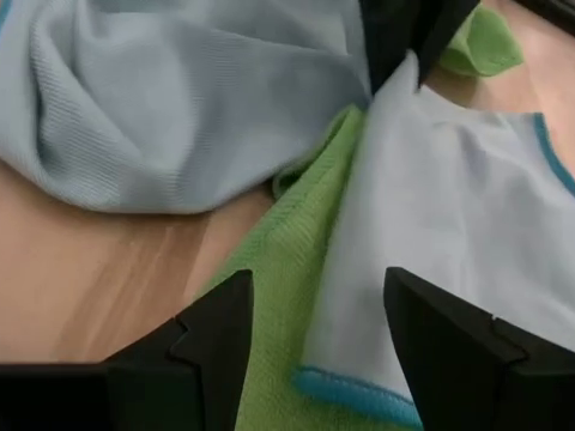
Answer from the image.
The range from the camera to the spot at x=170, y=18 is 144mm.
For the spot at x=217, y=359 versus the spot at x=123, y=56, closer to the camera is the spot at x=217, y=359.
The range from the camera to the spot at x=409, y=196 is 150mm.
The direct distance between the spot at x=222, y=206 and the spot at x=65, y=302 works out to 59mm.
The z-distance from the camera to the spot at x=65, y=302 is 105mm.
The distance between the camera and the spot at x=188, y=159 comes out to 128mm.
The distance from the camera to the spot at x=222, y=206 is 142mm.
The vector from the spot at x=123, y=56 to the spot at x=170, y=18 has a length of 28mm.
